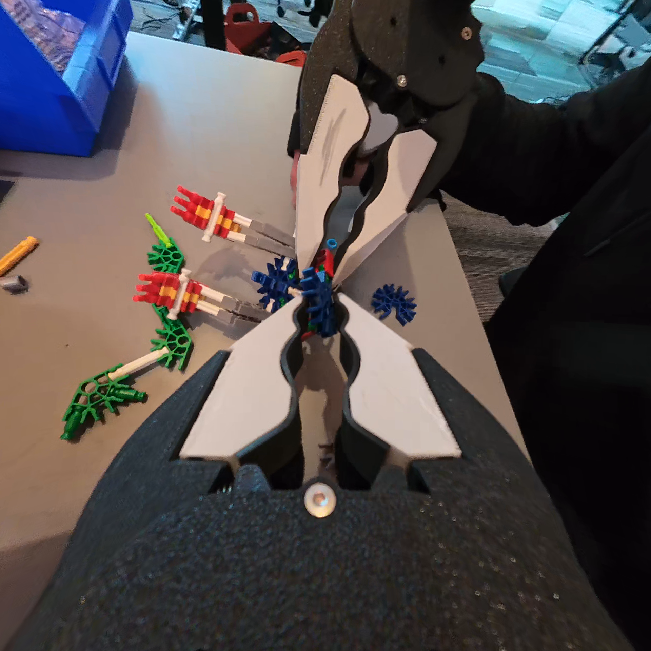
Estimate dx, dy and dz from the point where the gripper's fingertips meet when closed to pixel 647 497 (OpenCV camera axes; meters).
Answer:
(0.222, 0.134, 0.037)

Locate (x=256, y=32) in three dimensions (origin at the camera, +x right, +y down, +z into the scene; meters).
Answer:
(-0.361, -1.525, 1.421)

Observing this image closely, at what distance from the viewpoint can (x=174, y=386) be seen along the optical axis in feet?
0.566

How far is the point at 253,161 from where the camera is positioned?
273mm

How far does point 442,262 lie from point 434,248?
18 millimetres

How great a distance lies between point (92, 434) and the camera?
15.4 centimetres

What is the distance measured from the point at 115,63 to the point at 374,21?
10.26 inches

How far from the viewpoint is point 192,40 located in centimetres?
169.6

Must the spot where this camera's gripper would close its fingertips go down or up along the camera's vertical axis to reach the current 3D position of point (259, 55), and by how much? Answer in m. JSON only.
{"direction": "up", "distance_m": 1.473}

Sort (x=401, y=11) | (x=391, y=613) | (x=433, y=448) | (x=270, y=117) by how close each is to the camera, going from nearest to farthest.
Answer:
(x=391, y=613) < (x=433, y=448) < (x=401, y=11) < (x=270, y=117)

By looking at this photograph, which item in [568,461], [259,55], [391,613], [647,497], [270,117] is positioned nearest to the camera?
[391,613]

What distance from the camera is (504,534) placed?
5.0cm

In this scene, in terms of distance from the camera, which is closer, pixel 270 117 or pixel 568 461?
pixel 568 461

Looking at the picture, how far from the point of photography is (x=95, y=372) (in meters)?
0.167

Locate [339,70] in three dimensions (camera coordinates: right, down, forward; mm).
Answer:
(7, -125, 134)

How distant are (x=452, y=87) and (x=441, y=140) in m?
0.024

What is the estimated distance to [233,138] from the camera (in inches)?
11.11

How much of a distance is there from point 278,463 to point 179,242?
0.675 ft

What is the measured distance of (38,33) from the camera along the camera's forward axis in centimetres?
23.0

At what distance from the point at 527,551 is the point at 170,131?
369 millimetres

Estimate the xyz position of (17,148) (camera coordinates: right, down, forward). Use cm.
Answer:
(-24.7, -14.2, 21.9)

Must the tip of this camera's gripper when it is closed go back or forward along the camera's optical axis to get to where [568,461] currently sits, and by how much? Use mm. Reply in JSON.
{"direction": "forward", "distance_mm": 80}

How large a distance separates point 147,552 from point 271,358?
2.14 inches

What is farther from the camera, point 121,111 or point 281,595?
point 121,111

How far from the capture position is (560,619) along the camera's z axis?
1.51 inches

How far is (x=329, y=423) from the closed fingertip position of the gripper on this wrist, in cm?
8.7

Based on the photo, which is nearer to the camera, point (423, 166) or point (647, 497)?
point (423, 166)
